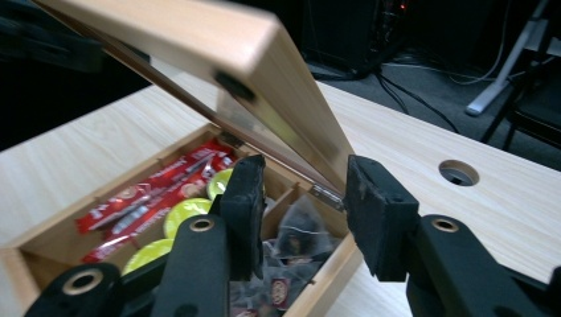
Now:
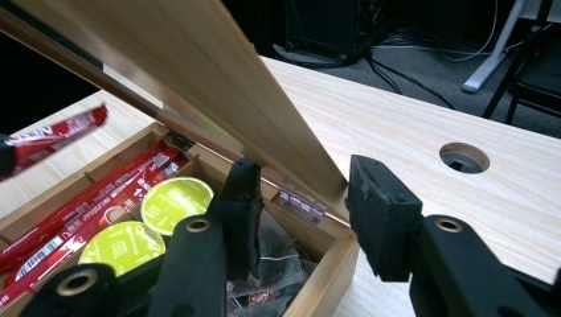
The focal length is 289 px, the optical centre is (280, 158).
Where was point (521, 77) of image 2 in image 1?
[520, 106]
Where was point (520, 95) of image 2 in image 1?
[518, 123]
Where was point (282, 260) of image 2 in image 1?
[316, 235]
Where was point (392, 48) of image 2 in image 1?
[401, 66]
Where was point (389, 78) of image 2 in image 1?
[397, 95]
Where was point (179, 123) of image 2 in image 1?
[232, 126]
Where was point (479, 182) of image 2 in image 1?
[469, 194]
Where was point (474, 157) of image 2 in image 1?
[467, 173]
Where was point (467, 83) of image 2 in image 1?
[470, 107]
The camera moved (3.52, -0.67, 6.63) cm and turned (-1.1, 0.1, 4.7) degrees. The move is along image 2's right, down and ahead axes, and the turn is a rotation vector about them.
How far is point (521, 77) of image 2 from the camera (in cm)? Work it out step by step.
In image 1: (520, 106)
Lens distortion: small
With the camera's turn undone = (520, 106) rotated by (1.1, -0.1, -4.7) degrees = (515, 81)
Disparity in x = 515 - 521 = -6 px, too small to triangulate
Depth by eye: about 81.3 cm
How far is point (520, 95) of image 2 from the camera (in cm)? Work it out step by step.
In image 1: (518, 123)
Lens distortion: small
With the camera's turn undone = (518, 123) rotated by (1.1, -0.1, -4.7) degrees = (514, 98)
Disparity in x = 514 - 520 = -6 px, too small to triangulate
Depth by eye: about 82.6 cm
